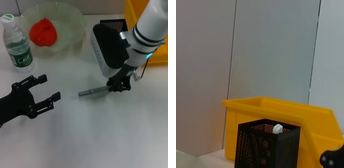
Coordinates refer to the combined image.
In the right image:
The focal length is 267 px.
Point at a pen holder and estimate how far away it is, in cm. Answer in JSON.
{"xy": [265, 158], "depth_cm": 37.6}
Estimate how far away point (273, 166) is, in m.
0.370
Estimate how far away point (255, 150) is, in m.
0.384
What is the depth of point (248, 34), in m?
0.633
